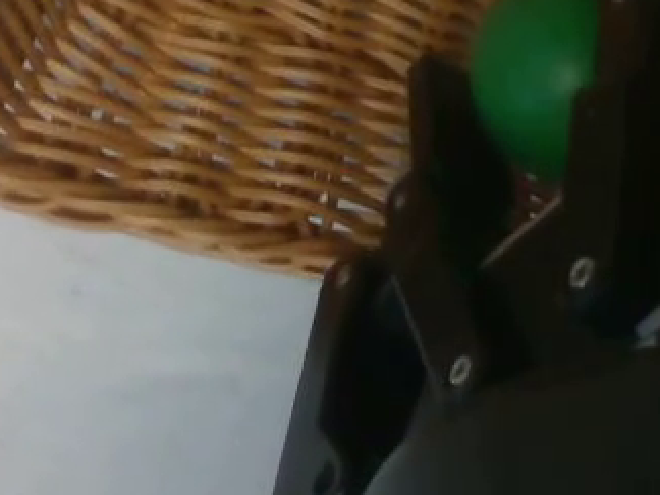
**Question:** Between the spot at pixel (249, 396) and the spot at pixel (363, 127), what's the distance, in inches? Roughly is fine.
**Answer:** 6

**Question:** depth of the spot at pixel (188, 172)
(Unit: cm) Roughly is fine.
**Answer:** 29

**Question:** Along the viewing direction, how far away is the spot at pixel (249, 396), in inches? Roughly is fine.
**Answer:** 16

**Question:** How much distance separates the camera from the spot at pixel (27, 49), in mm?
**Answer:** 274

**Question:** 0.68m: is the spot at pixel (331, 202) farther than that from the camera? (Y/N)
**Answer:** N

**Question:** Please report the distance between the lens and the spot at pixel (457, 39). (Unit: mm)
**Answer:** 301

